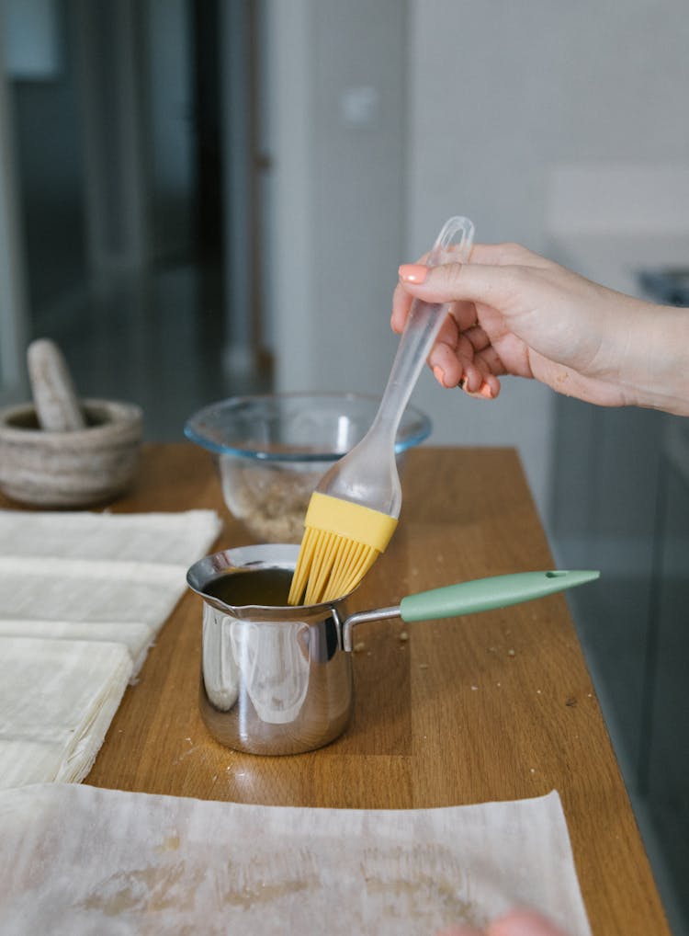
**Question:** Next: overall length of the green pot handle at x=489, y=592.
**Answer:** 9.9 cm

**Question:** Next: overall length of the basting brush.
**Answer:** 20.9 cm

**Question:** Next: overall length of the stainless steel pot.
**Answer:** 19.8 cm

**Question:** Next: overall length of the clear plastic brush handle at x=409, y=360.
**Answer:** 15.9 cm

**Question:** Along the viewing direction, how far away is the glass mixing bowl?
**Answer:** 114.2 cm

